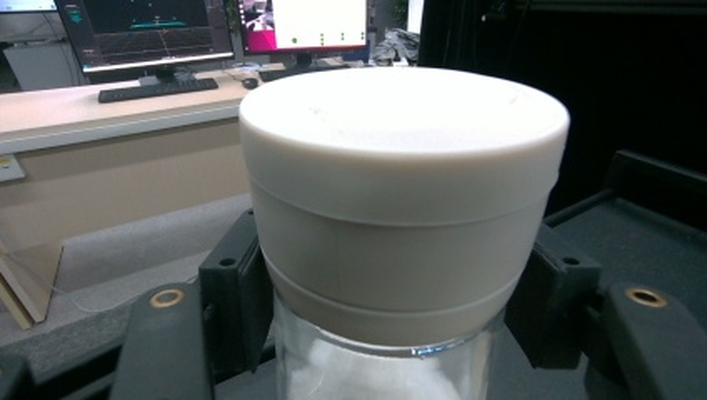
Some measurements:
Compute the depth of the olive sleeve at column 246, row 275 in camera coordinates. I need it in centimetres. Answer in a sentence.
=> I can't see the olive sleeve here.
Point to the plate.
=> I can't tell, because I don't see any plate.
